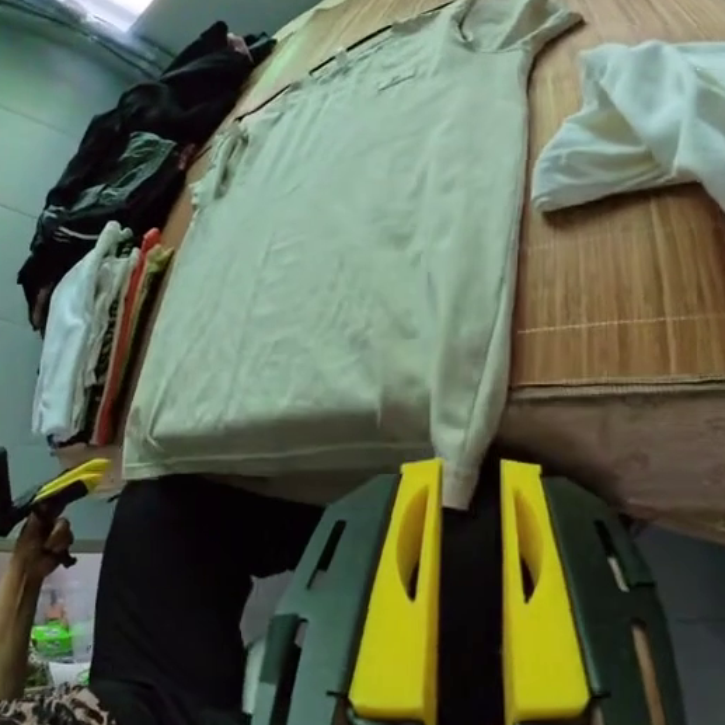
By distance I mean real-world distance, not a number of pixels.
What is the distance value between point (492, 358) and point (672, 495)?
0.527ft

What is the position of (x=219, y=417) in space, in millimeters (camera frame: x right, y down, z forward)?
(-165, 54, 446)

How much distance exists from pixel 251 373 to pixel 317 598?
0.374m

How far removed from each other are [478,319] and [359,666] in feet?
0.744

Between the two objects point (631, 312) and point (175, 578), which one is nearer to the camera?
point (631, 312)

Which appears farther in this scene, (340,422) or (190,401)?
(190,401)

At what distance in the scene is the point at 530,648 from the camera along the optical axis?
5.0 cm

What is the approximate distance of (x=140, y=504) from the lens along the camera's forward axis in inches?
21.61

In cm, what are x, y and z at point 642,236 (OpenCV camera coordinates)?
(17.3, -9.7, 21.4)

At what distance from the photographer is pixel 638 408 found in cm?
18.3

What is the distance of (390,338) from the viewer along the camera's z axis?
31.0 centimetres

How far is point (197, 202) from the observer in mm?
763

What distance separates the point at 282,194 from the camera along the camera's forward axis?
22.00 inches

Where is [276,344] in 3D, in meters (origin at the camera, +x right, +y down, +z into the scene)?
(-0.087, -0.021, 0.413)

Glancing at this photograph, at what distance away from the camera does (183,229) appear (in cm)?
85.3

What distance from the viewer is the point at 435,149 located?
0.380 m

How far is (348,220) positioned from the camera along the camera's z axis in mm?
418

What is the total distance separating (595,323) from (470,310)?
0.082 metres

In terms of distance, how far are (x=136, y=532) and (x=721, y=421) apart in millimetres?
670

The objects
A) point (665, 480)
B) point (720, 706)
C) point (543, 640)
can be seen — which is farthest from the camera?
point (720, 706)

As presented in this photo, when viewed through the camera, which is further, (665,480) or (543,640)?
(665,480)

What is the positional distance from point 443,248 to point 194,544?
50.2 cm

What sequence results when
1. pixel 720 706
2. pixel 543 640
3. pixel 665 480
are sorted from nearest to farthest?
pixel 543 640, pixel 665 480, pixel 720 706
